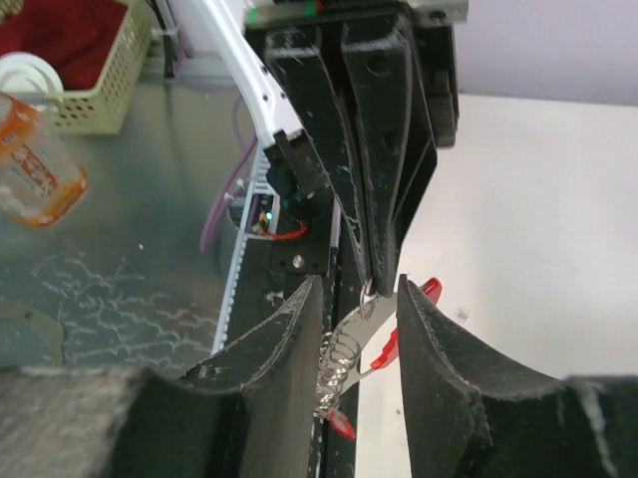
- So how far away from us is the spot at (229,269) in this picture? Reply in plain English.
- It's roughly 540 mm from the lens.
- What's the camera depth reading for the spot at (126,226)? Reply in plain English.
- Looks like 577 mm.
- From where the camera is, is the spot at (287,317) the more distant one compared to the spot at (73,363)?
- No.
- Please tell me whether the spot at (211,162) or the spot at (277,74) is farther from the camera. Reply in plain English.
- The spot at (211,162) is farther.
